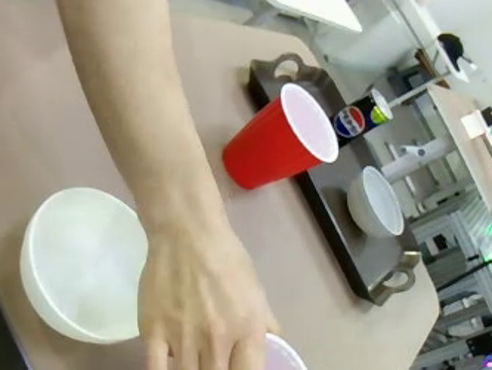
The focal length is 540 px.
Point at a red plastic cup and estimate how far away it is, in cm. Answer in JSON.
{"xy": [287, 141], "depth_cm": 53.9}
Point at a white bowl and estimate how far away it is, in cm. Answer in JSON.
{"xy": [83, 255], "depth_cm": 36.1}
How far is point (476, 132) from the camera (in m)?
2.21
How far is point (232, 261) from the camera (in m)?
0.32
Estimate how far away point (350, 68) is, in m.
3.92
